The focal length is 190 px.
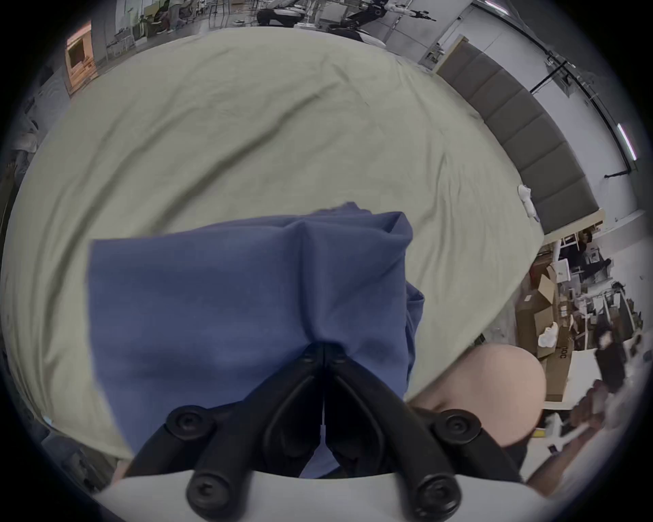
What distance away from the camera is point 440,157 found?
24.7cm

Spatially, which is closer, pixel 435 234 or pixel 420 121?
pixel 435 234

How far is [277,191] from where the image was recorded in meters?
0.14

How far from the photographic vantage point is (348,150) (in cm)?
17.4

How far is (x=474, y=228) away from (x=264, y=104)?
0.32 m

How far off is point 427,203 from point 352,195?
9.9 centimetres

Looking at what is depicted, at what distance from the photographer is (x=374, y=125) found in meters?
0.20

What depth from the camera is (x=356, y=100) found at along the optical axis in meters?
0.21

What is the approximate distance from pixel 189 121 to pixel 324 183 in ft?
0.51

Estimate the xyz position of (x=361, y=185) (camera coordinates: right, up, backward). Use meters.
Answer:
(0.032, 0.070, -0.166)

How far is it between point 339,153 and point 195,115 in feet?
0.51

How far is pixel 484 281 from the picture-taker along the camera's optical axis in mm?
212

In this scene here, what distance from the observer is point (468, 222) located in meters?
0.23

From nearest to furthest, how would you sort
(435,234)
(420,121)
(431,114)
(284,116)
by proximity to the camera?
1. (284,116)
2. (435,234)
3. (420,121)
4. (431,114)

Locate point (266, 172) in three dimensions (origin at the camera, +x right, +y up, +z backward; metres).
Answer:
(-0.047, 0.070, -0.138)

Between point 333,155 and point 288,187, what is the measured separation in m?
0.06

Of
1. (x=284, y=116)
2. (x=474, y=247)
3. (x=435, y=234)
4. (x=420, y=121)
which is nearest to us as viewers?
(x=284, y=116)

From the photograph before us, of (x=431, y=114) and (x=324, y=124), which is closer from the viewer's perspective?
(x=324, y=124)

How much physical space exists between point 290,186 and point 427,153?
0.22 metres

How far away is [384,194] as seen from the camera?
17.3 cm

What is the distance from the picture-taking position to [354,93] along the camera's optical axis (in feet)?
0.72

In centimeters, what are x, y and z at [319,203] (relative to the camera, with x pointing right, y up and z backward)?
(-0.5, 4.5, -14.6)

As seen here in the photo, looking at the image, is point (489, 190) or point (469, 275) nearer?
point (469, 275)
